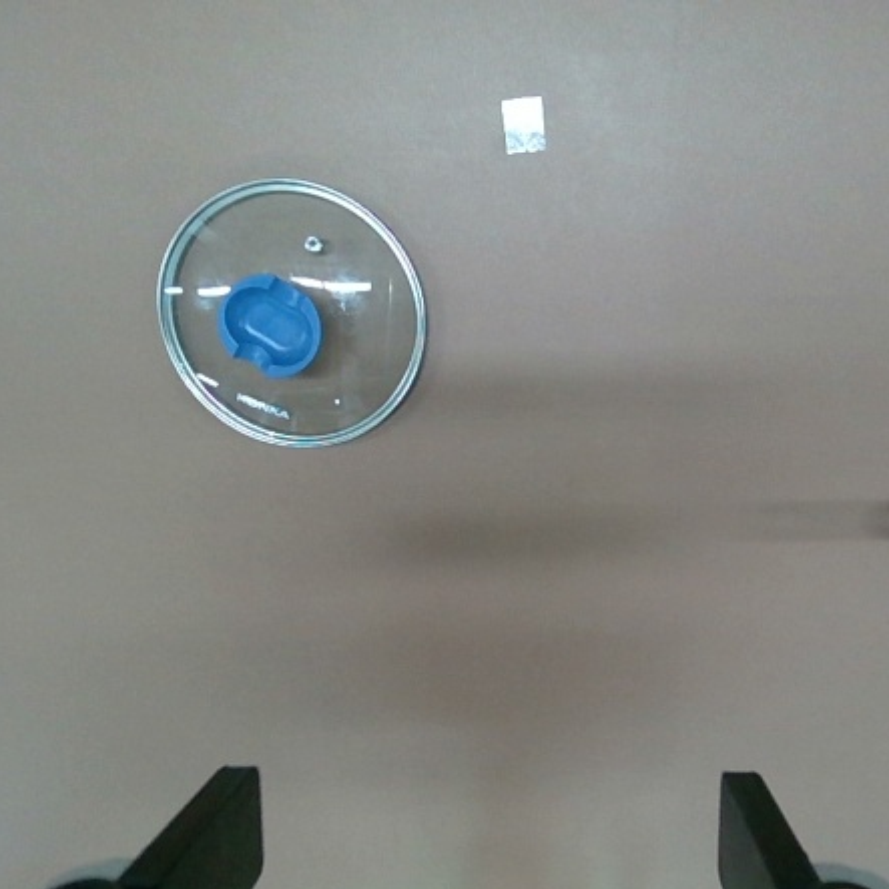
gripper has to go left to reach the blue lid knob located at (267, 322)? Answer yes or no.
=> Yes
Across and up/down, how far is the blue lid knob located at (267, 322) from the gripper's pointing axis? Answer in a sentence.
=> The in-plane displacement from the gripper axis to the blue lid knob located at (267, 322) amounts to 0.159 m left and 0.137 m up.
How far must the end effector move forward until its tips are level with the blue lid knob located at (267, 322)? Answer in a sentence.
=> Along where the gripper points, the separation between its tips and the blue lid knob located at (267, 322) is 0.321 m.
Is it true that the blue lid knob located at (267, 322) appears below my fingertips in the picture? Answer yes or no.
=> No.
